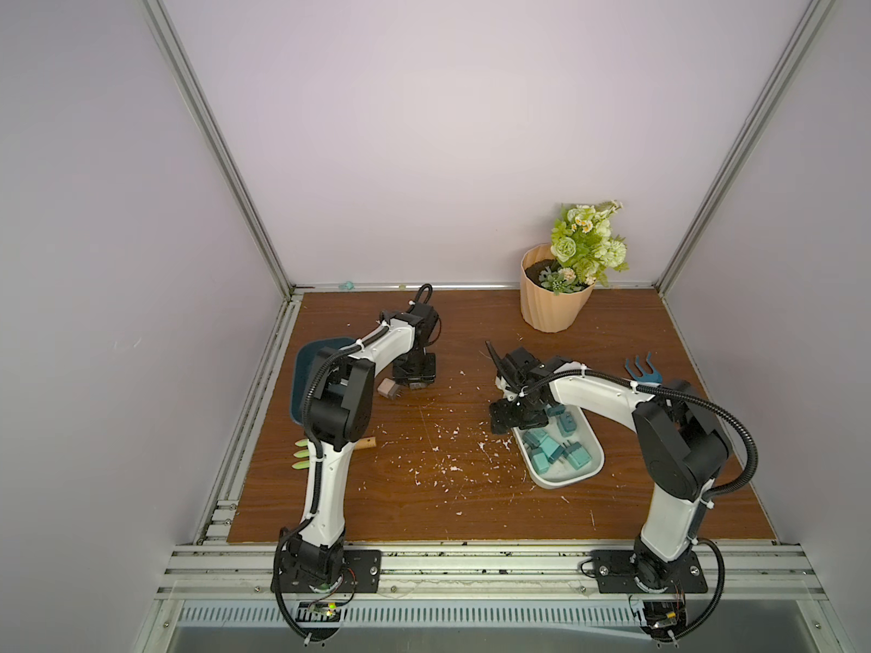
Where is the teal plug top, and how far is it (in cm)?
(540, 462), 84.2 cm
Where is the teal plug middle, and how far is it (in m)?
(551, 449), 0.870 m
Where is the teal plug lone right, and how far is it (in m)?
(566, 424), 0.891 m
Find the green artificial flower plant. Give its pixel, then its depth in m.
(584, 244), 0.943 m
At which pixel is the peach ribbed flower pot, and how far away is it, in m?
(544, 309), 1.034 m
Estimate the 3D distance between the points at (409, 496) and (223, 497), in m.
0.410
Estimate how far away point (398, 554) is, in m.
0.785
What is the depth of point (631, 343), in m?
1.105
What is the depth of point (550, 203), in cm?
102.9
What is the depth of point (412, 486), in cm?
85.5
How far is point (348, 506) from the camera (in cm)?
83.1
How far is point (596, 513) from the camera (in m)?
0.815
